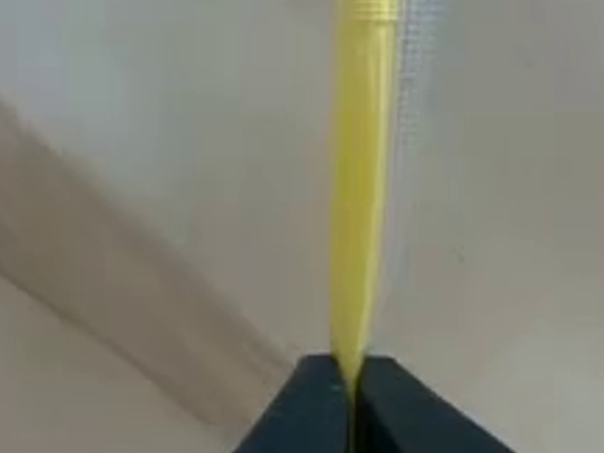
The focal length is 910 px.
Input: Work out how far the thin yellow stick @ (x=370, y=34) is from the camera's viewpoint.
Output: 124 millimetres
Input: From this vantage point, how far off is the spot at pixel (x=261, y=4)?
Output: 123 millimetres
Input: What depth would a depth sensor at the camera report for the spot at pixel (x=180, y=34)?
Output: 123 millimetres
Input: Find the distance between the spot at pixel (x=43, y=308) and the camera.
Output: 128 millimetres
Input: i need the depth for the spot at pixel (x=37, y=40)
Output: 122 millimetres
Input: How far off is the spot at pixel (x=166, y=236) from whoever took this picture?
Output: 127 millimetres
